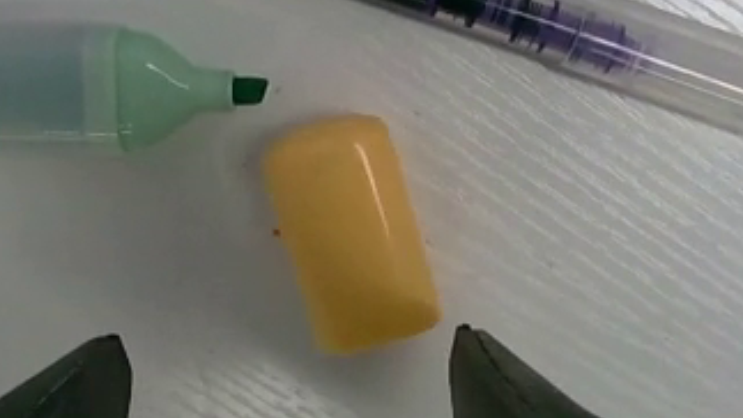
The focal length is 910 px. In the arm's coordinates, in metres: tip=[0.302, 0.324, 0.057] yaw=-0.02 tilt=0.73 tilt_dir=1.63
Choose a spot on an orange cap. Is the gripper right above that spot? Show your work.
Orange cap: at (332, 173)
Going straight down, the gripper lands at: (302, 316)
Error right in the image ≈ 0.006 m
Error up in the image ≈ 0.028 m
Image right, in the arm's axes = (cos(yaw), sin(yaw)) = (cos(-0.02), sin(-0.02)) = (1.000, -0.020)
Image up, in the arm's axes = (-sin(yaw), cos(yaw)) = (0.020, 1.000)
Move = error right × image right + error up × image up = 0.006 × (1.000, -0.020) + 0.028 × (0.020, 1.000) = (0.007, 0.028) m
Target = tip + move = (0.302, 0.324) + (0.007, 0.028) = (0.309, 0.352) m
Length of the move = √(0.007² + 0.028²) = 0.029 m
Lined up (within 0.02 m)? 0.029 ≥ 0.02, so no
